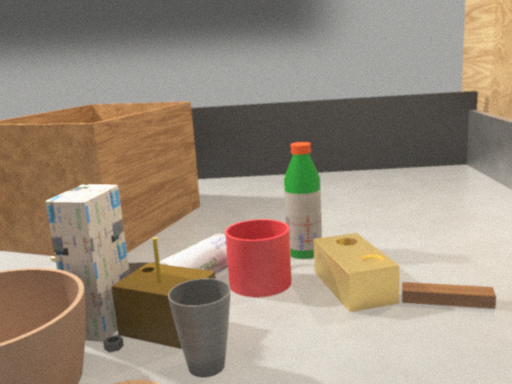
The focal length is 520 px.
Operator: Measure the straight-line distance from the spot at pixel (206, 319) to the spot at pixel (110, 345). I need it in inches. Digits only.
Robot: 5.9
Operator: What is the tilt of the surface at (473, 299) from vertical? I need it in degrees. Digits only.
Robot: 1
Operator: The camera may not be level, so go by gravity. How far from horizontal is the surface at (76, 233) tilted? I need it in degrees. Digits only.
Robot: 90
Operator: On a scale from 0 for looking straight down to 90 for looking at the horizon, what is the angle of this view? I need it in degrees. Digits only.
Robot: 75
